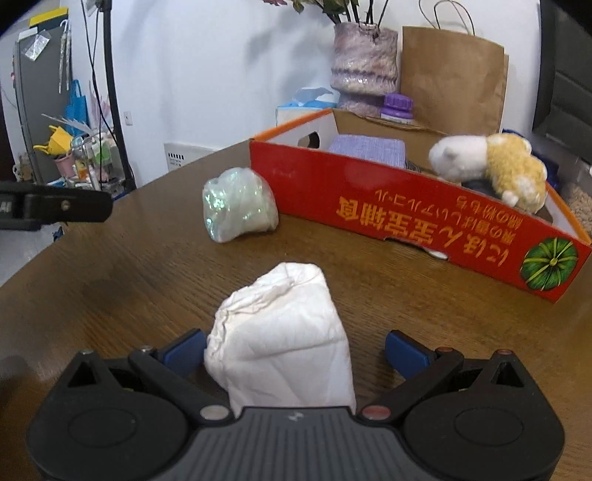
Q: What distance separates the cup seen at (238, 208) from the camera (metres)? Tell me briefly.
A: Around 0.204 m.
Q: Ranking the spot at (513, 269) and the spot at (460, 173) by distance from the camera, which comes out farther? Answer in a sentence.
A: The spot at (460, 173) is farther.
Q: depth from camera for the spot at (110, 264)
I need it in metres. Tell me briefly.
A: Close to 0.207 m.
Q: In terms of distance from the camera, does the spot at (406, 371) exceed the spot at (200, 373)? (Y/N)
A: N
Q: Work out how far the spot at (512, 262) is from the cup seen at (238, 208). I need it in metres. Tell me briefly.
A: Best guess: 0.232 m.
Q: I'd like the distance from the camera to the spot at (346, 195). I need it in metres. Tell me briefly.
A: 0.220 m, roughly.
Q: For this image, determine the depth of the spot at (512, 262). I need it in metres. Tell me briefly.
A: 0.181 m, roughly.
